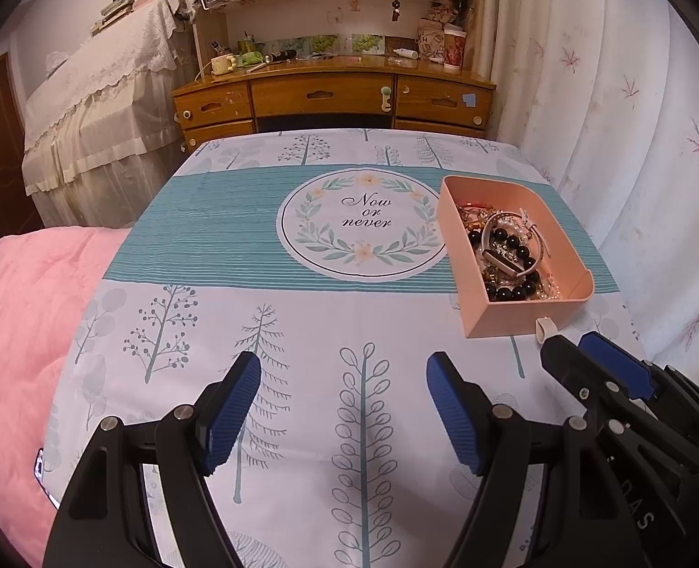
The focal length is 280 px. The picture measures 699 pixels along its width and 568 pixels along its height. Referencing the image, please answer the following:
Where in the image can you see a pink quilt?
(26, 318)

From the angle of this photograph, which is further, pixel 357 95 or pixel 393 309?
pixel 357 95

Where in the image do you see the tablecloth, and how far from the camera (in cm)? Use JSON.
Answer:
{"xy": [305, 355], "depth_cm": 20.9}

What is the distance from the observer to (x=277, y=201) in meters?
0.33

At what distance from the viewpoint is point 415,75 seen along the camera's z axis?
0.70 m

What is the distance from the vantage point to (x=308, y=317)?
0.756 ft

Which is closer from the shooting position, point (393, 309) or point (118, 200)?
point (393, 309)

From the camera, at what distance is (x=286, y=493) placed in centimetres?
14.4

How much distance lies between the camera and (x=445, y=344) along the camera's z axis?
0.698 feet

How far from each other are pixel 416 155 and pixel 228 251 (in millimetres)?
321

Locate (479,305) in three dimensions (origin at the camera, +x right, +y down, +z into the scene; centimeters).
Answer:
(9.5, 1.6, 19.2)

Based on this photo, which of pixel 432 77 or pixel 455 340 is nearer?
pixel 455 340

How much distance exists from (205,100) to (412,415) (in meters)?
1.13

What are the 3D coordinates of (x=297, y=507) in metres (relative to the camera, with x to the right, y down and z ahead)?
(-0.033, 0.145, 0.138)

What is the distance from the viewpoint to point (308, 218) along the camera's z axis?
0.31 meters

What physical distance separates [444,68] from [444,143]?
712 millimetres

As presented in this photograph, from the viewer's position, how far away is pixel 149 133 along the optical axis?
31.62 inches

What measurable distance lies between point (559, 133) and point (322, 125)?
752 millimetres

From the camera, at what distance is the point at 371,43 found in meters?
0.99
